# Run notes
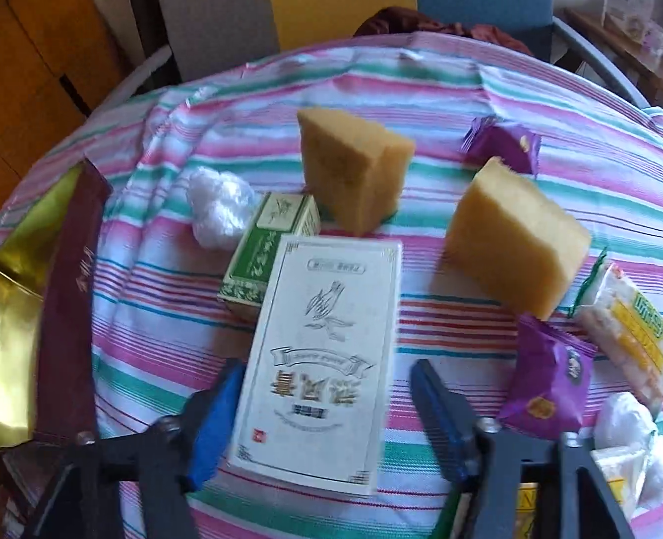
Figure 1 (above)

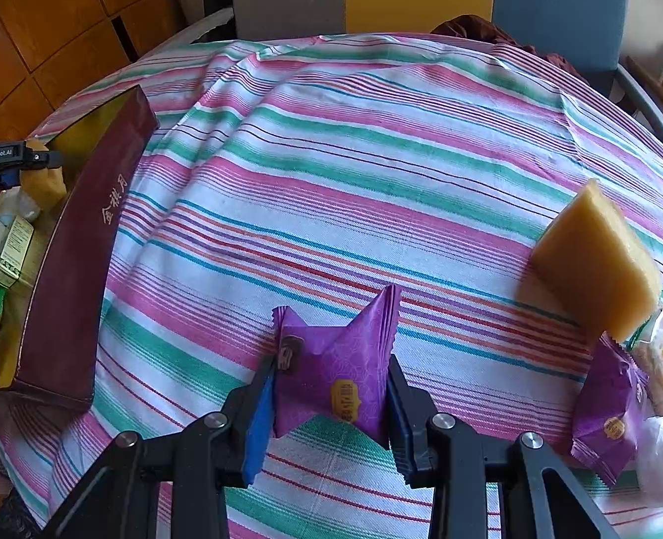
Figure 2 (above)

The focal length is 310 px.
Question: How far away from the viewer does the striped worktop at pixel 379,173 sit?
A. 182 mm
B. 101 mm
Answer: A. 182 mm

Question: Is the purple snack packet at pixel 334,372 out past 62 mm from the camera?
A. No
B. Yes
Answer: B. Yes

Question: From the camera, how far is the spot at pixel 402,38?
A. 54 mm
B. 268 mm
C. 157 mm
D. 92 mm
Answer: B. 268 mm

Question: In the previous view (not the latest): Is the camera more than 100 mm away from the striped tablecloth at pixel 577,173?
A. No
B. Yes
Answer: B. Yes

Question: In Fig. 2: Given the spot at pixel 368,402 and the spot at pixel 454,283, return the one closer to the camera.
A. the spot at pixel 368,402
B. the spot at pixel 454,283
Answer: A. the spot at pixel 368,402

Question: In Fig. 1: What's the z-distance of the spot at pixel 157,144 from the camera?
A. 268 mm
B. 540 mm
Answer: A. 268 mm

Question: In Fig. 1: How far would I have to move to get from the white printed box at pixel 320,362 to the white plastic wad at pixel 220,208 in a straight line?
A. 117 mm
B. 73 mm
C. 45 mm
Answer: A. 117 mm

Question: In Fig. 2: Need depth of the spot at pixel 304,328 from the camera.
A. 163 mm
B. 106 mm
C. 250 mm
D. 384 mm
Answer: B. 106 mm

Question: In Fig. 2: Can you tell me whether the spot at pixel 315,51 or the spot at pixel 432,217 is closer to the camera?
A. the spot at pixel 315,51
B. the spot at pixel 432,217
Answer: B. the spot at pixel 432,217

